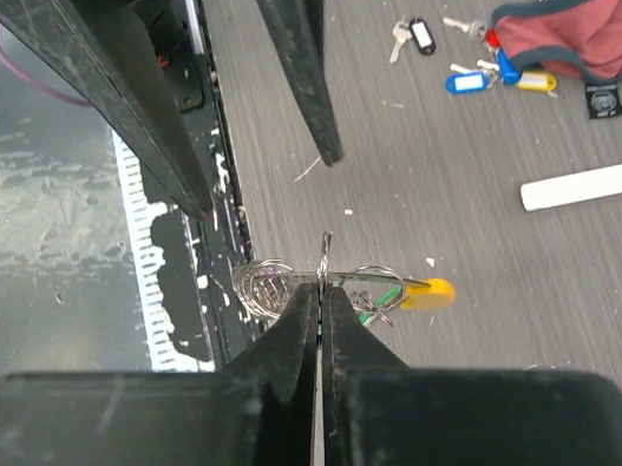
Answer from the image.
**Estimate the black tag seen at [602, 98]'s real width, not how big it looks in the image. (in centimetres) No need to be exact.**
4

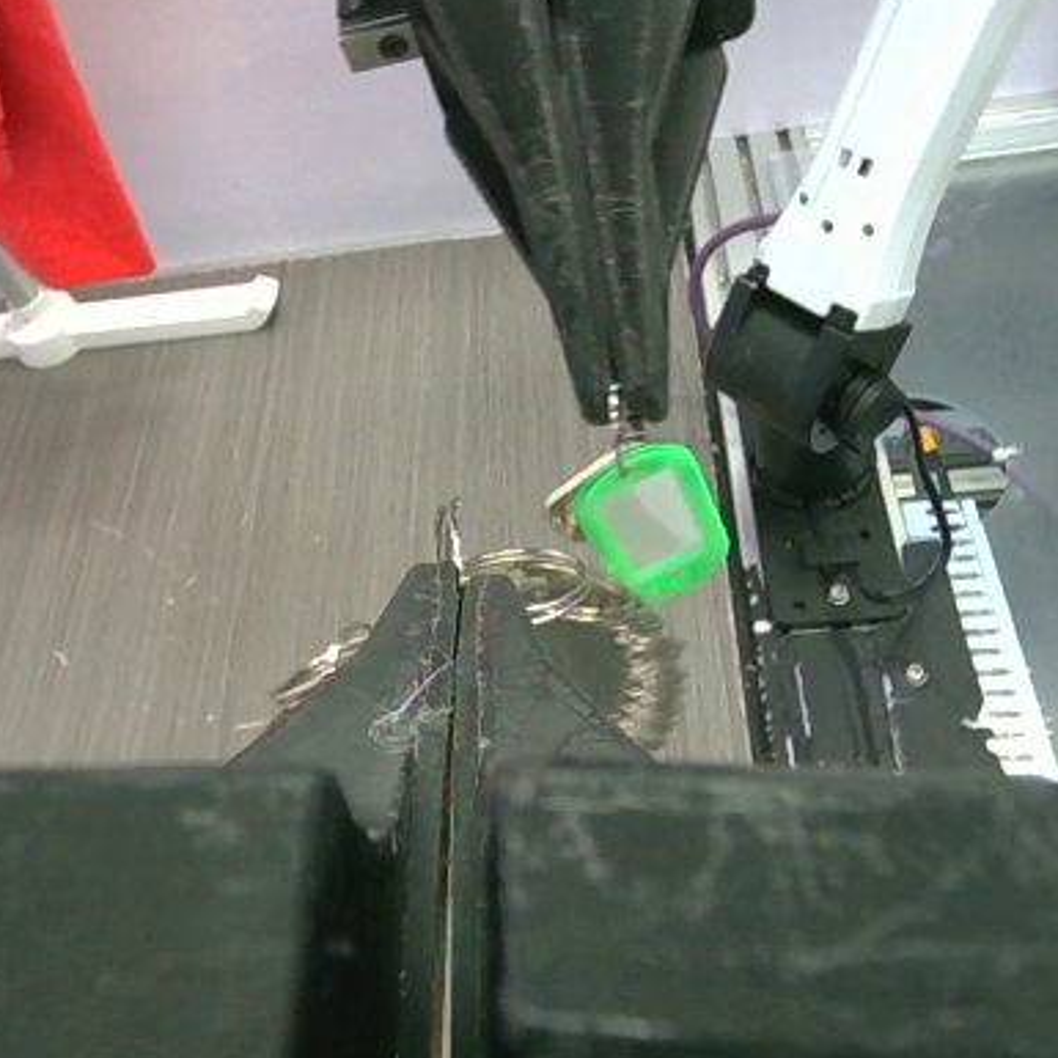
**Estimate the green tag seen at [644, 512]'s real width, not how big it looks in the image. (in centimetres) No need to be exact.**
2

